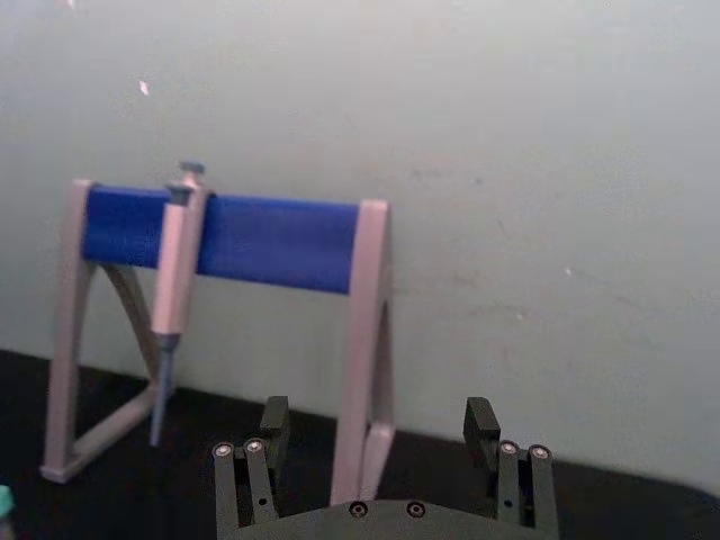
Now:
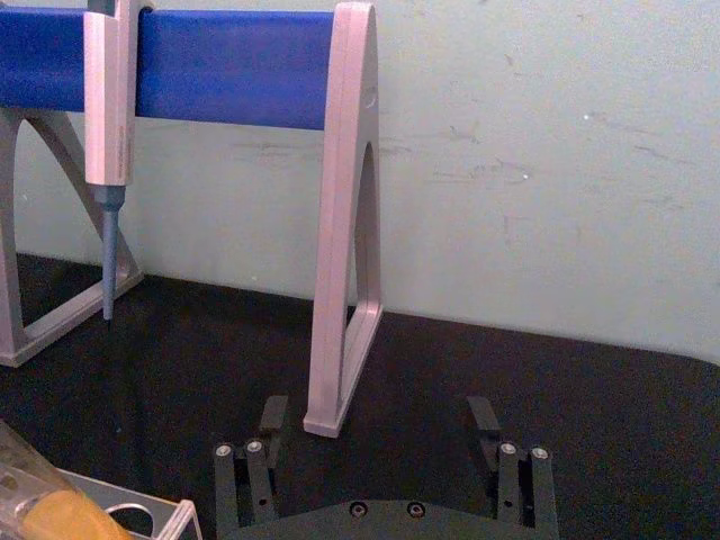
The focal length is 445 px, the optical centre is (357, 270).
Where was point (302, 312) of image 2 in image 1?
[320, 430]
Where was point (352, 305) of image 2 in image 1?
[369, 423]
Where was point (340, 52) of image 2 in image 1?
[363, 237]
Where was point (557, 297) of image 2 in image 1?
[556, 424]
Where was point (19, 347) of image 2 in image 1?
[68, 463]
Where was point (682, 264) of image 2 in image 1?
[667, 398]
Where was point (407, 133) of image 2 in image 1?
[417, 278]
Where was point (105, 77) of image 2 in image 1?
[177, 249]
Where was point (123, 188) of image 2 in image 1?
[180, 334]
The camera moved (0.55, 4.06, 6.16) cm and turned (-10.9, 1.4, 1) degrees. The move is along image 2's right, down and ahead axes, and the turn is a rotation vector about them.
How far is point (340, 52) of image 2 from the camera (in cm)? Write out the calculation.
In image 1: (363, 237)
Lens distortion: small
Without the rotation = (363, 237) rotated by (10.9, -1.4, -1) degrees = (351, 150)
Disparity in y = 150 − 52 = 98 px
Pixels from centre = 150 − 270 = -120 px
Depth = (focal length × move down − pixels from centre × move ahead) ÷ disparity = (445 × 4.06 − (-120) × 6.16) ÷ 98 = (1806.7 − (-739.2)) ÷ 98 = 2545.9 ÷ 98 = 26.0 cm
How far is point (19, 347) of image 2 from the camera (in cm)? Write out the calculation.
In image 1: (68, 463)
Lens distortion: small
Without the rotation = (68, 463) rotated by (10.9, -1.4, -1) degrees = (73, 376)
Disparity in x = 73 − 19 = 54 px
Pixels from centre = 73 − 357 = -284 px
Depth = (focal length × move right − pixels from centre × move ahead) ÷ disparity = (445 × 0.55 − (-284) × 6.16) ÷ 54 = (244.75 − (-1749.44)) ÷ 54 = 1994.19 ÷ 54 = 36.9 cm
